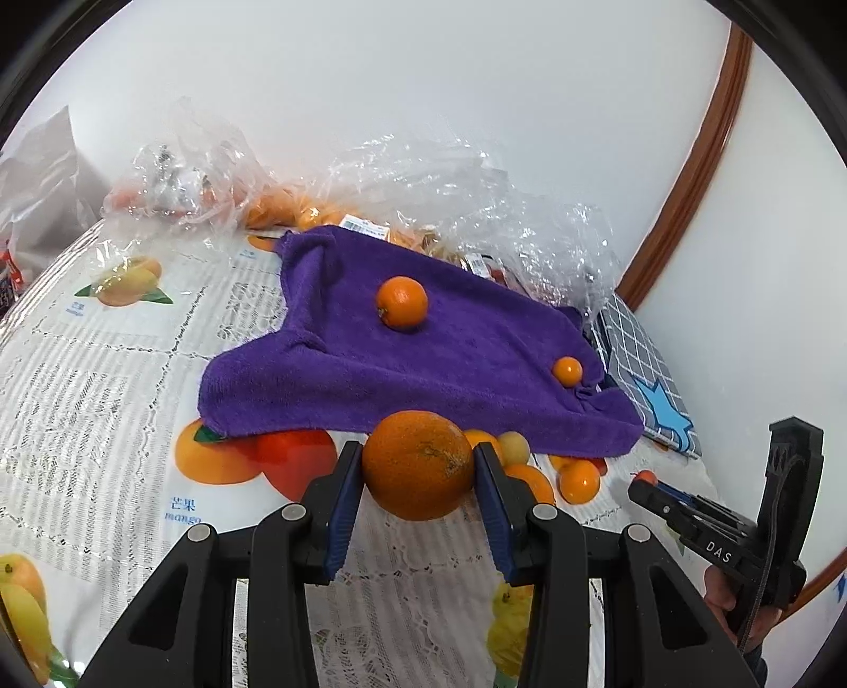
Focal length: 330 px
Q1. Does moving the large orange located at (416, 457) to where the purple towel located at (477, 364) is mean moving it farther from the camera or closer to the camera?
[a] closer [b] farther
A1. [b]

Q2. Is the width of the large orange located at (416, 457) small enough for fingers that open to 2 centimeters?
[a] Yes [b] No
A2. [b]

